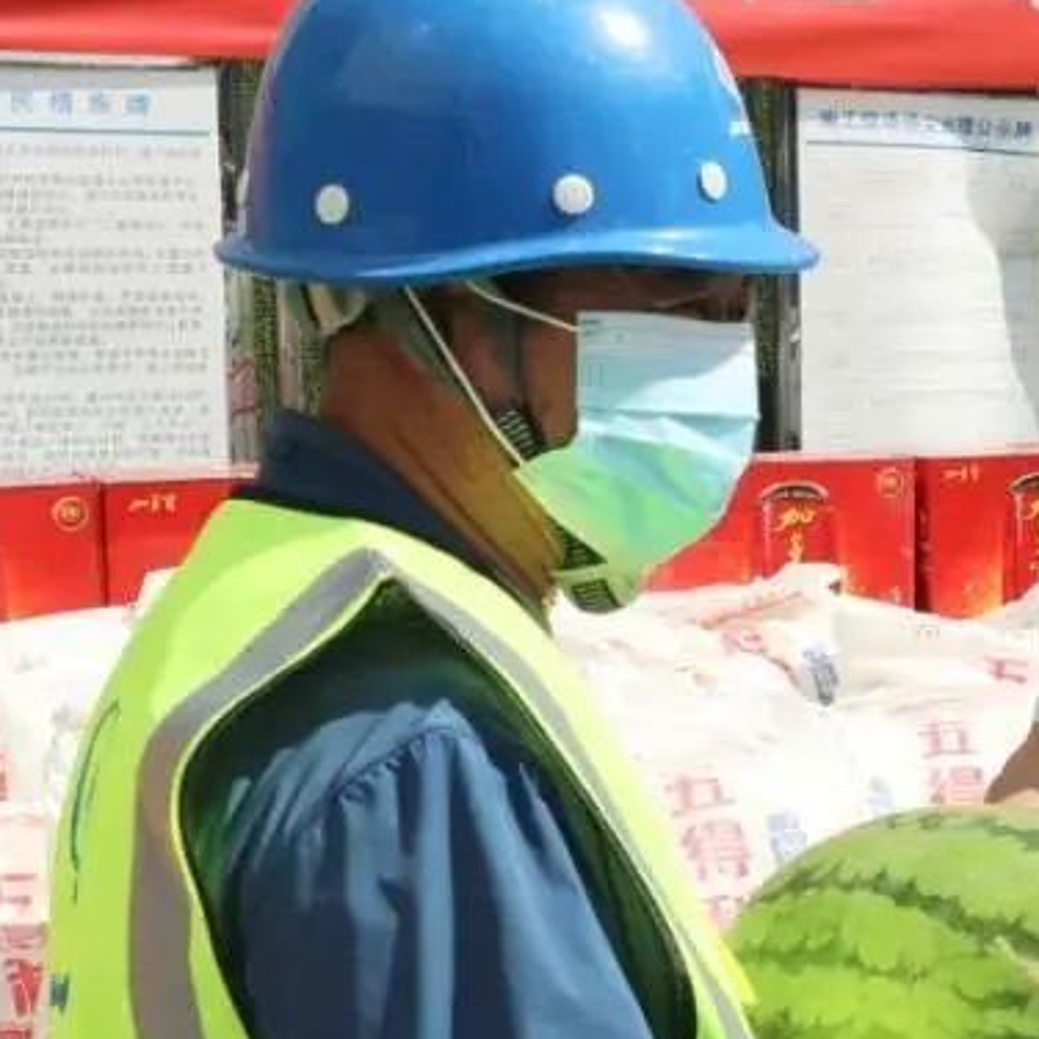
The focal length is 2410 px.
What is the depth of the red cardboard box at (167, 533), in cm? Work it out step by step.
Edges: (104, 481), (241, 481)
Actual size ≈ 28.4 cm
Apparent size = 241 − 104 = 137 px
Distance = focal length × actual size / apparent size = 2410 × 28.4 / 137 = 499.6 cm
